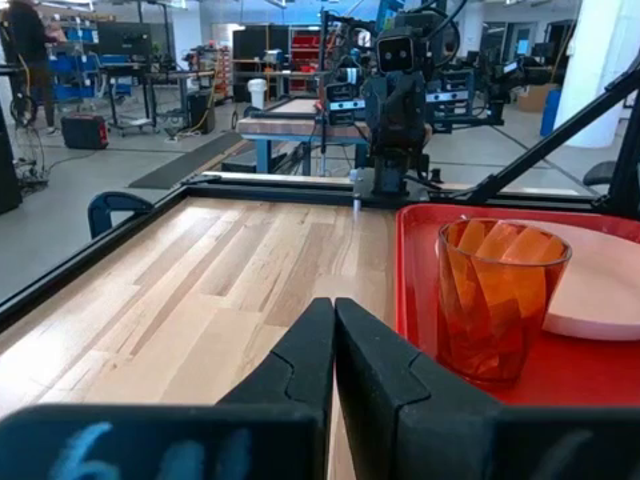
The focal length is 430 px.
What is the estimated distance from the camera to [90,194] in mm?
3507

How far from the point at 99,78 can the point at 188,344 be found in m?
5.597

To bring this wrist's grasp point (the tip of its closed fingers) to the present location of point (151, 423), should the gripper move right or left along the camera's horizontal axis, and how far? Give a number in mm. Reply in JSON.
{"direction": "left", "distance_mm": 18}

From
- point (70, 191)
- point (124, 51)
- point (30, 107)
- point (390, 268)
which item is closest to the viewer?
point (390, 268)

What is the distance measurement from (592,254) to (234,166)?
227.9 centimetres

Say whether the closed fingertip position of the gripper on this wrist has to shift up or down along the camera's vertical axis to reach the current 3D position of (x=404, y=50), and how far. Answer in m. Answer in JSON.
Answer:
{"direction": "up", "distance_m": 0.260}

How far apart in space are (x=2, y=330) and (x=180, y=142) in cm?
512.8

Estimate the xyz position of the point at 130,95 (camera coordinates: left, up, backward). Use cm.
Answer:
(242.6, 184.3, -537.6)

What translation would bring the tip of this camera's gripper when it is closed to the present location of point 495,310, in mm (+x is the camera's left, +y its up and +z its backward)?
(-119, -29, -200)

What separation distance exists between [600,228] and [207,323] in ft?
1.793

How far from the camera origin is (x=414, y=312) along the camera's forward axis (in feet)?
1.434

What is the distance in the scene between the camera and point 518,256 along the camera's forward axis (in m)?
0.349

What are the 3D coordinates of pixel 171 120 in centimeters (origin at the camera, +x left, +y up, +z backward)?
(193.1, 154.3, -550.1)

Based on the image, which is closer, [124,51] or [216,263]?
[216,263]

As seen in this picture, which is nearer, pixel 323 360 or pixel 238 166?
pixel 323 360

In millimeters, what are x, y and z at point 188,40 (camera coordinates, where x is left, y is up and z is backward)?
(1525, 2307, -4923)

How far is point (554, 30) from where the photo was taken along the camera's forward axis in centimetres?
420.3

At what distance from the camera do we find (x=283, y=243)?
0.604 metres

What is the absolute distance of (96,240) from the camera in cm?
56.0

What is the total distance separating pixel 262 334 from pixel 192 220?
1.087ft

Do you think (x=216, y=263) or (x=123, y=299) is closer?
(x=123, y=299)

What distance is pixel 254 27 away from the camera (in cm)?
487.2

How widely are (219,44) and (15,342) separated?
17.215 ft

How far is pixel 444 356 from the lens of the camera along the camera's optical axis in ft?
1.182

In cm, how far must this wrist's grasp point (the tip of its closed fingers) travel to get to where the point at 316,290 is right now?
37.7

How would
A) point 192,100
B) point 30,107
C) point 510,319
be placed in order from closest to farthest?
point 510,319 → point 30,107 → point 192,100

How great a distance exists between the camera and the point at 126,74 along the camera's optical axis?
484.1 cm
